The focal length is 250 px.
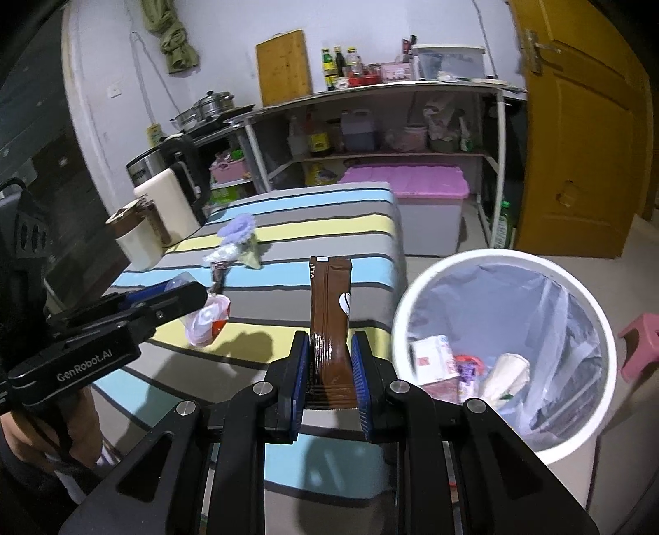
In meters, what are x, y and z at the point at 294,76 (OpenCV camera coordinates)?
(-0.172, -1.053, 1.019)

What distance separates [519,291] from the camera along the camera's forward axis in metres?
0.248

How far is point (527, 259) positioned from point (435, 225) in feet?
2.374

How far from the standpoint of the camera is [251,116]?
2.879 ft

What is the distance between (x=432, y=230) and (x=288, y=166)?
2.674 ft

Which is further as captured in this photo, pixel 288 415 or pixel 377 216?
pixel 377 216

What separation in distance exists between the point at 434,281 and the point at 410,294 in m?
0.039

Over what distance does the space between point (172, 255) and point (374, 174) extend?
2.914 ft

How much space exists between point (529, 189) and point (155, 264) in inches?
48.50

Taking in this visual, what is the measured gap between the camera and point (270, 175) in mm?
1126

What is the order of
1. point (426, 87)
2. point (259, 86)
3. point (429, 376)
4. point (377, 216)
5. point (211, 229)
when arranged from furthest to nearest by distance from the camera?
point (259, 86)
point (426, 87)
point (211, 229)
point (377, 216)
point (429, 376)

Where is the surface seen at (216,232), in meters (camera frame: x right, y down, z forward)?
(-0.224, -0.090, 0.473)

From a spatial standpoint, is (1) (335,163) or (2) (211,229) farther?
(1) (335,163)

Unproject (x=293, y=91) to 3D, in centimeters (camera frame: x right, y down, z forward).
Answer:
(-17.8, -98.3, 107.0)

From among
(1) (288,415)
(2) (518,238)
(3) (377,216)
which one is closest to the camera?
(1) (288,415)

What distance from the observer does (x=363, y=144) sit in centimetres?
110.5

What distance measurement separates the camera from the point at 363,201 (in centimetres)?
42.3

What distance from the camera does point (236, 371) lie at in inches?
8.59

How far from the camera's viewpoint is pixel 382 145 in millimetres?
1100

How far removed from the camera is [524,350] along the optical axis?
253 millimetres

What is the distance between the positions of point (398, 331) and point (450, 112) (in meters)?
1.084

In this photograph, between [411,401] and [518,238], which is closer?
[411,401]

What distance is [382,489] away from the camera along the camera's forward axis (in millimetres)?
124
